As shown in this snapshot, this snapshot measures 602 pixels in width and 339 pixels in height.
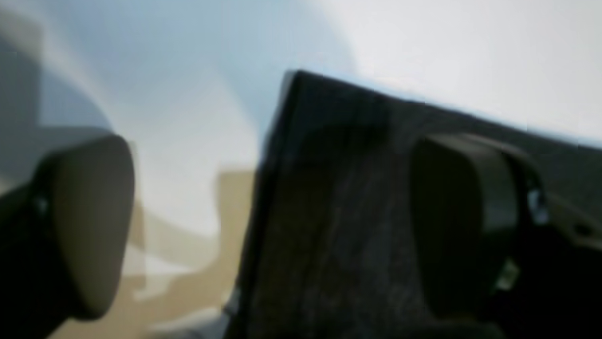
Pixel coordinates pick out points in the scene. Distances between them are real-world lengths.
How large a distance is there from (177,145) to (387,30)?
0.07 metres

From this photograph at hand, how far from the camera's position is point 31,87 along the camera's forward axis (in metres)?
0.11

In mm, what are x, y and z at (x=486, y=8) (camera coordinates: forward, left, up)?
(126, -52, 45)

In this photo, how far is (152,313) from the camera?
0.423 ft

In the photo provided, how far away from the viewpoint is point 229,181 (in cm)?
12.4

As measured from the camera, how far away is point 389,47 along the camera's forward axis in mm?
124

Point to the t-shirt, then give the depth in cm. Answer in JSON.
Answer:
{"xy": [399, 297], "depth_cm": 11.9}

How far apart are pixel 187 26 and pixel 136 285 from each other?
0.08 metres

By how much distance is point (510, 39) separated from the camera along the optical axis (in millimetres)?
129

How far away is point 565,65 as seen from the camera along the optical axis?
5.28 inches

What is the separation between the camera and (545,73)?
0.438ft

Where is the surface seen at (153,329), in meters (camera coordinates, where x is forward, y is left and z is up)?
(0.130, 0.046, -0.050)

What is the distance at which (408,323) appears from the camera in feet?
0.40

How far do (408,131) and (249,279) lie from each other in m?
0.06

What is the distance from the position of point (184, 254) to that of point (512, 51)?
0.11 metres
